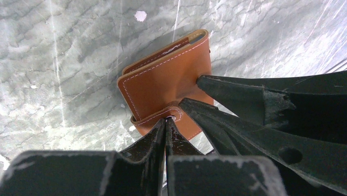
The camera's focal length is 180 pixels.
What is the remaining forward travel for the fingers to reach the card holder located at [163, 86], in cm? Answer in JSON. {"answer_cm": 1.0}
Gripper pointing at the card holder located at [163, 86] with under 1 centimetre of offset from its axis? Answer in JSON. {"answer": false}
